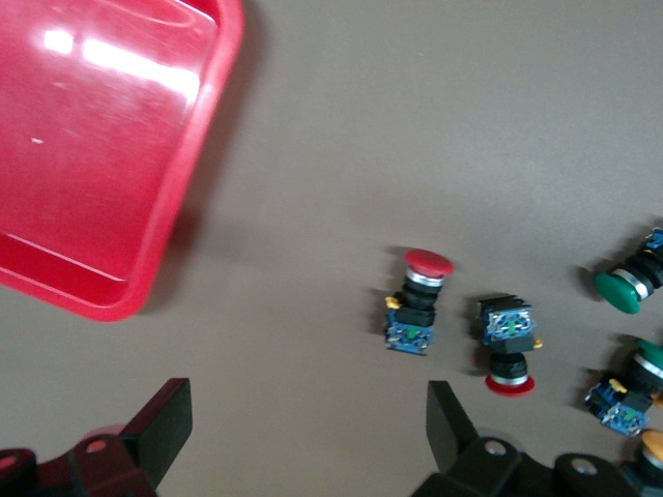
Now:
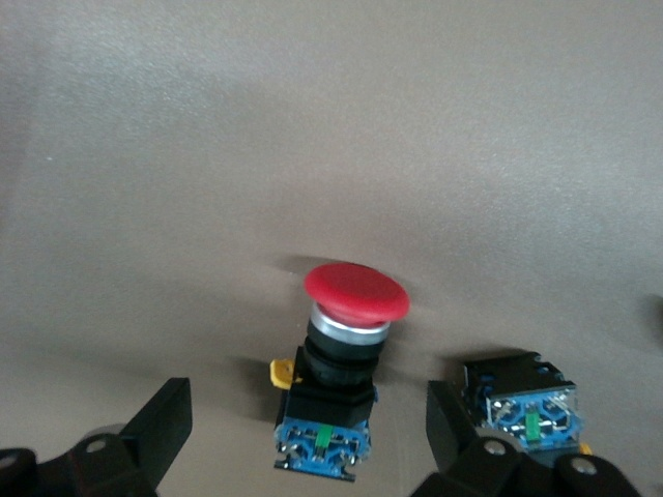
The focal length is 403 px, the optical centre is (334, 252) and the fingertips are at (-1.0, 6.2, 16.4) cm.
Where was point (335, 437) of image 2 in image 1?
[417, 333]
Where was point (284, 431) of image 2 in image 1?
[392, 330]
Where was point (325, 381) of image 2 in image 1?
[414, 304]
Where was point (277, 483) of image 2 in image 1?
[388, 357]
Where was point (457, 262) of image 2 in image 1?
[475, 249]
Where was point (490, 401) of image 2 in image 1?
[491, 314]
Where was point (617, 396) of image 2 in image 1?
[556, 316]
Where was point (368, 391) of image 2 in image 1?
[433, 311]
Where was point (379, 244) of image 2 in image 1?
[437, 241]
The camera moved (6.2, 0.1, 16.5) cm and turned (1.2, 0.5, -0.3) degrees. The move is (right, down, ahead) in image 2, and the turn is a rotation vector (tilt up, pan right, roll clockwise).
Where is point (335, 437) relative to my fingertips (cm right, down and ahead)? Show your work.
Same point in image 1: (417, 333)
Lens distortion: small
With the camera's turn undone = (417, 333) rotated by (-1.2, -0.5, 0.3) degrees = (413, 342)
Disparity in y = 342 − 437 = -95 px
Pixels from centre = 342 − 252 = 90 px
Depth = (focal length × move down − pixels from centre × move ahead) ÷ disparity = (403 × 0.1 − 90 × 16.5) ÷ (-95) = (40.3 − 1485) ÷ (-95) = -1444.7 ÷ (-95) = 15.2 cm
Right of the camera = (x − centre x) × depth ÷ focal length = (335 − 334) × 15.2 ÷ 403 = 0.0 cm
Down from the camera = (y − centre y) × depth ÷ focal length = (437 − 252) × 15.2 ÷ 403 = 7.0 cm
Offset = (right, down, depth) − fingertips = (0.0, 7.0, 15.2) − (-1.0, 6.2, 16.4) = (1.0, 0.8, -1.2) cm
Between the fingers? yes
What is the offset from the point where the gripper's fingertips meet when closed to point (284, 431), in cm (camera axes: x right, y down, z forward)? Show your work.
Same point in image 1: (392, 330)
Lens distortion: small
With the camera's turn undone = (392, 330) rotated by (-1.2, -0.5, 0.3) degrees = (388, 339)
Disparity in x = 388 − 284 = 104 px
Pixels from centre = 388 − 334 = 54 px
Depth = (focal length × move right − pixels from centre × move ahead) ÷ disparity = (403 × 6.2 − 54 × 16.5) ÷ 104 = (2498.6 − 891) ÷ 104 = 1607.6 ÷ 104 = 15.5 cm
Right of the camera = (x − centre x) × depth ÷ focal length = (284 − 334) × 15.5 ÷ 403 = -1.9 cm
Down from the camera = (y − centre y) × depth ÷ focal length = (431 − 252) × 15.5 ÷ 403 = 6.9 cm
Offset = (right, down, depth) − fingertips = (-1.9, 6.9, 15.5) − (-1.0, 6.2, 16.4) = (-0.9, 0.7, -0.9) cm
Between the fingers? yes
